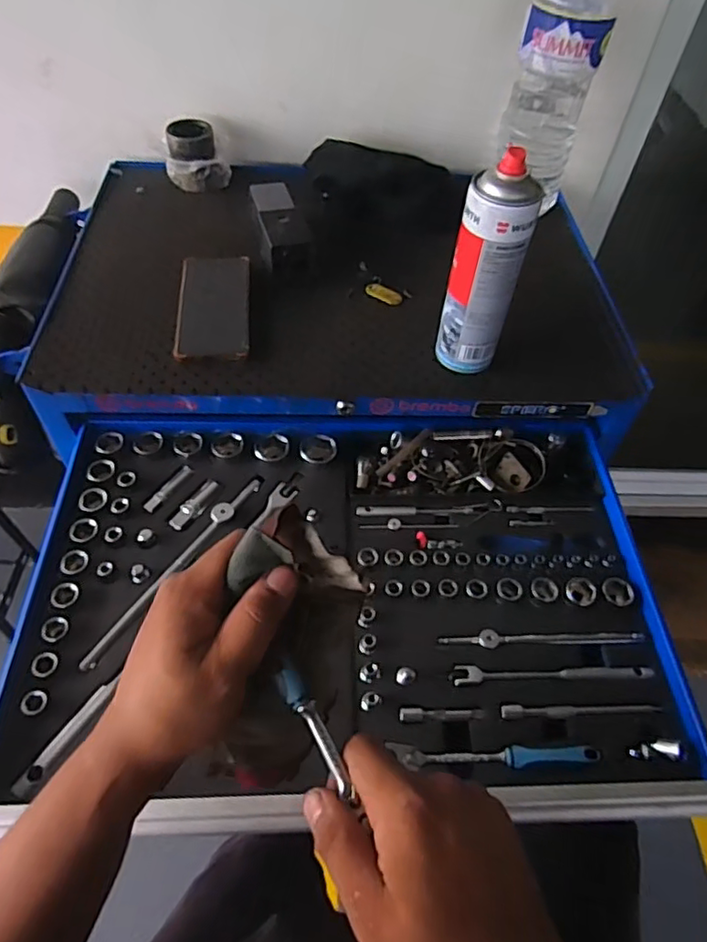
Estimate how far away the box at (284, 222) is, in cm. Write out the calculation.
Edges: (273, 182), (292, 273)
Actual size parallel to the image plane: about 11.7 cm
Size in the image = sqrt((292 - 273)^2 + (273 - 182)^2) = 93 px
Focal length: about 590 px
Depth = focal length * actual size / size in the image = 590 * 11.7 / 93 = 74.2 cm
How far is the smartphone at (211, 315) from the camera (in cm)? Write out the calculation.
Edges: (210, 258), (210, 358)
Actual size parallel to the image plane: about 11.4 cm
Size in the image = 358 - 258 = 100 px
Depth = focal length * actual size / size in the image = 590 * 11.4 / 100 = 67.3 cm
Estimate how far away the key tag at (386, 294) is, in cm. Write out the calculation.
Edges: (365, 286), (402, 303)
Actual size parallel to the image plane: about 4.9 cm
Size in the image = sqrt((402 - 365)^2 + (303 - 286)^2) = 41 px
Depth = focal length * actual size / size in the image = 590 * 4.9 / 41 = 70.5 cm
